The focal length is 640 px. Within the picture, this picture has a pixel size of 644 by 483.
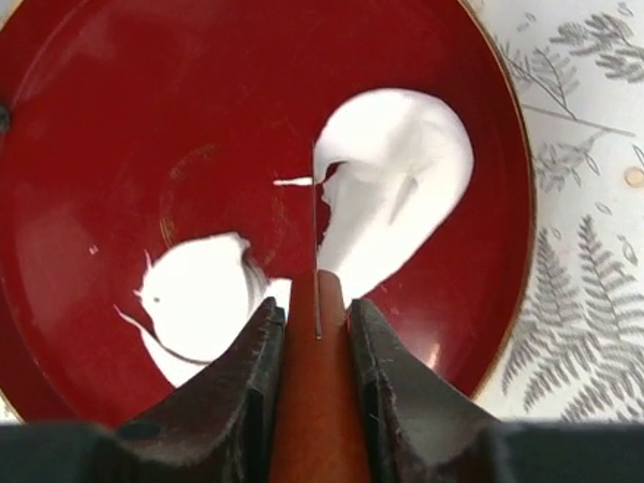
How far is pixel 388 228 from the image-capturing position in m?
0.294

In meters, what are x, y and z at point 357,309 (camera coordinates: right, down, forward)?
(0.007, 0.014, 0.135)

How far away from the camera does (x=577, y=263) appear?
0.286m

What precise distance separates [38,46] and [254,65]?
124 mm

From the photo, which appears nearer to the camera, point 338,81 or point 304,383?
point 304,383

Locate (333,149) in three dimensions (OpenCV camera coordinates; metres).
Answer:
(0.006, -0.044, 0.300)

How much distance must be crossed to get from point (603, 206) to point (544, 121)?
46mm

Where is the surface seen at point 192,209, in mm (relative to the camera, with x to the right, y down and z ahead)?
(-66, -17, 328)

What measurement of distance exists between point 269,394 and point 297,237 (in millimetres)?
218

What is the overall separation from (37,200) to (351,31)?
0.195 metres

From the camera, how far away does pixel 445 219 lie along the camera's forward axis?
29.6 cm

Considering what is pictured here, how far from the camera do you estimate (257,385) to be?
0.094 meters

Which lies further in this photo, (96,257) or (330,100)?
(96,257)

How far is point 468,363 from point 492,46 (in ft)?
0.460

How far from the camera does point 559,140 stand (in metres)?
0.286

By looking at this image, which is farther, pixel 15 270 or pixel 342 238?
pixel 15 270

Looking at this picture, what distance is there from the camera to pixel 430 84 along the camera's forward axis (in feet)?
0.967

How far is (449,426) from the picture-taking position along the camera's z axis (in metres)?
0.076

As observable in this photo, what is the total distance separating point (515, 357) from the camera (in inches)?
11.55

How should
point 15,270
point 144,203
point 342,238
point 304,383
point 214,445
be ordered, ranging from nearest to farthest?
point 214,445 < point 304,383 < point 342,238 < point 144,203 < point 15,270

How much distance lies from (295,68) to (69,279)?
16.8 centimetres

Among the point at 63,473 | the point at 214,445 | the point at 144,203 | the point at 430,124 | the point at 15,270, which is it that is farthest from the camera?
the point at 15,270

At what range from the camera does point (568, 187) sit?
0.286m
